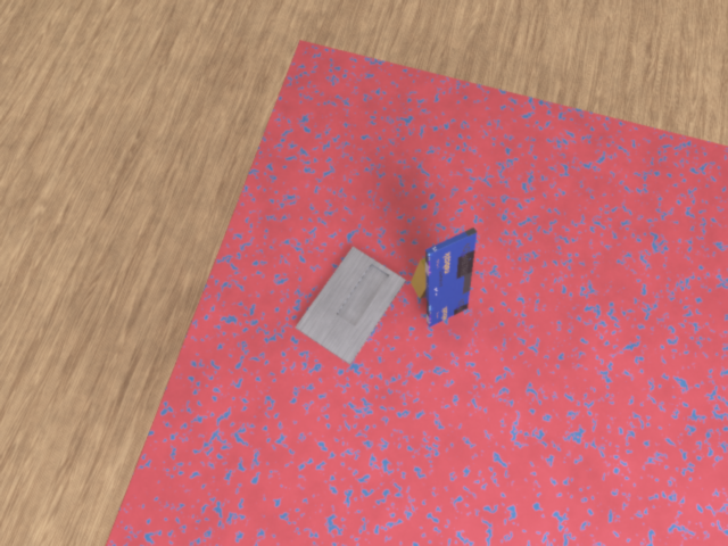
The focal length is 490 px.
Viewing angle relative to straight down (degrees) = 16
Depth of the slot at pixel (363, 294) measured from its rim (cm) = 0.8
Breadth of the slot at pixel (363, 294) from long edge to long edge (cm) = 3.5
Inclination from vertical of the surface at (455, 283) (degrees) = 19
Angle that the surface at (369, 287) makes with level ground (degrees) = 0
